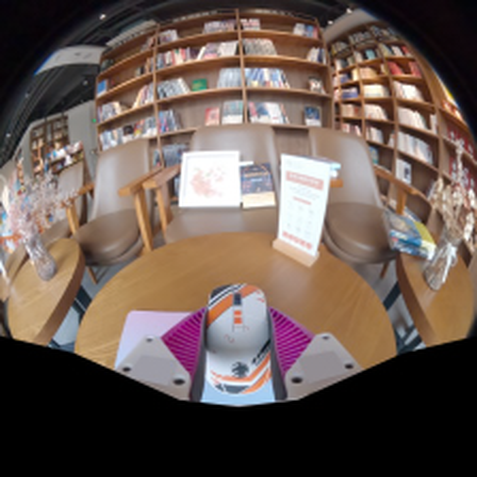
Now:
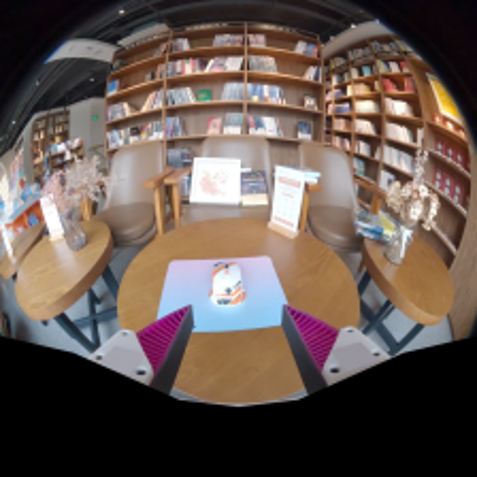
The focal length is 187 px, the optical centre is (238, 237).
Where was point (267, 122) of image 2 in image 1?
[270, 109]
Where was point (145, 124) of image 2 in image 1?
[138, 121]
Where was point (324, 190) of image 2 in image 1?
[344, 184]
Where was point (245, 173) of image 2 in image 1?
[246, 167]
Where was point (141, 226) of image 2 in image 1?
[123, 241]
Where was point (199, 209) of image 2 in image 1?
[191, 215]
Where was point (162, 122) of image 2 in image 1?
[155, 117]
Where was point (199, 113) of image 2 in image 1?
[195, 105]
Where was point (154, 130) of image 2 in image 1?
[147, 127]
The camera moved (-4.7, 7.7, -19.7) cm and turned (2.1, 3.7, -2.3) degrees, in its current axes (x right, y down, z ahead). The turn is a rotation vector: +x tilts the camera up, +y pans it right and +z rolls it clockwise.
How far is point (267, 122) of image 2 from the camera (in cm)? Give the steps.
In image 1: (270, 109)
Lens distortion: too large to triangulate
Depth ≈ 163.5 cm
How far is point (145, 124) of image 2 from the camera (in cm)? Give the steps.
In image 1: (138, 121)
Lens distortion: too large to triangulate
Depth ≈ 168.2 cm
